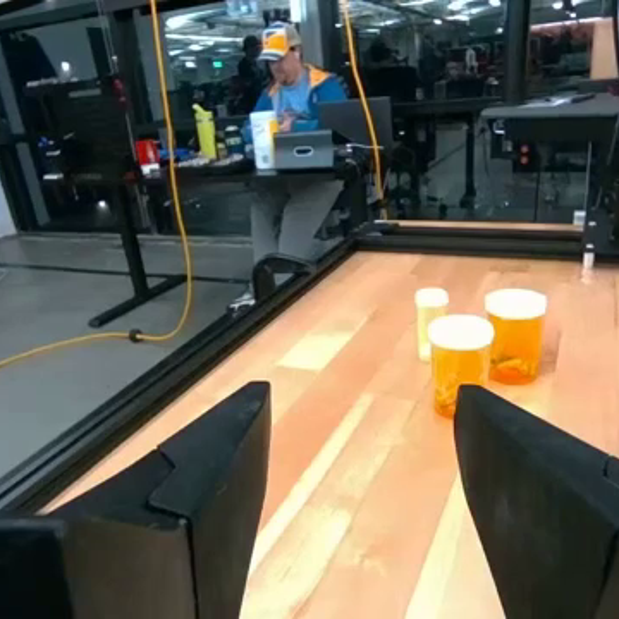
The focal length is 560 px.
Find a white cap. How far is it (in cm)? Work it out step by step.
Position in the image: (514, 303)
Opposite edges: (485, 304), (545, 304)
Apparent span = 545 - 485 = 60 px
Physical span ≈ 4.5 cm
Depth = focal length * physical span / apparent span = 560 * 4.5 / 60 = 42.0 cm
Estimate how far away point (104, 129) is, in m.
2.428
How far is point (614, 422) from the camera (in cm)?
38.5
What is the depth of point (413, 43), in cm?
293.7
